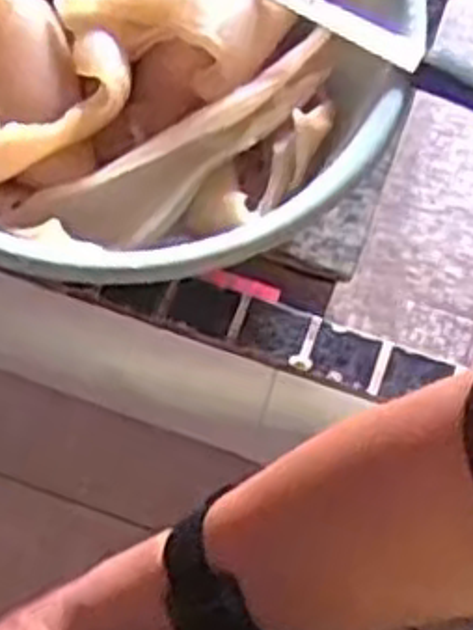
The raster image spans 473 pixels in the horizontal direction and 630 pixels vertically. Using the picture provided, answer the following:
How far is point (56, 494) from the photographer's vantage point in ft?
2.500

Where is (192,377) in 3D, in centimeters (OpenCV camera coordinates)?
(-2.6, 3.7, 66.4)

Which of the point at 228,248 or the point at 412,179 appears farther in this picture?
the point at 412,179

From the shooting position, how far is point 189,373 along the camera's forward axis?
2.168 feet

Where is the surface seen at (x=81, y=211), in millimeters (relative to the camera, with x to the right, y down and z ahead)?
(-81, -54, 573)

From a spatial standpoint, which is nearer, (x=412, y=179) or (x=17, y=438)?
(x=17, y=438)

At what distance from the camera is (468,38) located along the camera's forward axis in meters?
1.635

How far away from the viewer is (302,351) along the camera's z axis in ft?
2.013

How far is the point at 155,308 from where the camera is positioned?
61.1 cm

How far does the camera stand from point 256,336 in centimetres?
61.5

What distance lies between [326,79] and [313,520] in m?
0.281

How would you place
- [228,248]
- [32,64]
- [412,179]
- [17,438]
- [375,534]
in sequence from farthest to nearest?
1. [412,179]
2. [17,438]
3. [32,64]
4. [228,248]
5. [375,534]

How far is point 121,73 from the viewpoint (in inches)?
22.09

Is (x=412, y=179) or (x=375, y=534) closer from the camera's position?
(x=375, y=534)

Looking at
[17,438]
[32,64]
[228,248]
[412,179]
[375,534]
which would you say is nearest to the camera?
[375,534]

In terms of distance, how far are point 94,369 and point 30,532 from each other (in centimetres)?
12.7

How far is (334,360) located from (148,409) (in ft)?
0.614

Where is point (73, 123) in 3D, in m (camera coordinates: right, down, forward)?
(-0.082, -0.096, 0.552)

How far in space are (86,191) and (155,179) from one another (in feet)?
0.118

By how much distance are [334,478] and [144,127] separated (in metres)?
0.264

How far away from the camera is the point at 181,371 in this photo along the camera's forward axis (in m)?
0.661

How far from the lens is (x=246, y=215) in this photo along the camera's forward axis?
0.570m
